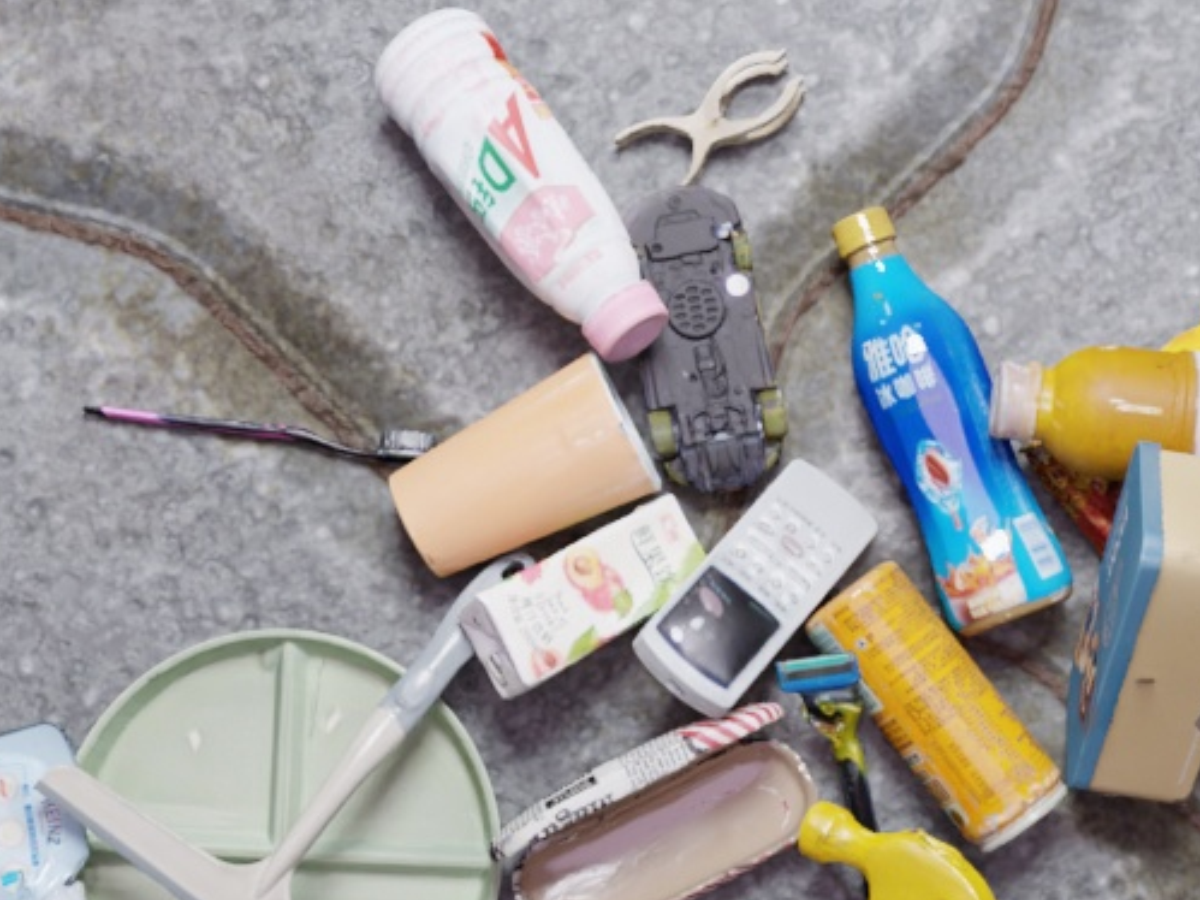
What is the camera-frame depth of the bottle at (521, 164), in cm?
110.8
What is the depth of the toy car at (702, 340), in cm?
112.7
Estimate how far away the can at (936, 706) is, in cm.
110.3
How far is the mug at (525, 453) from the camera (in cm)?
111.5
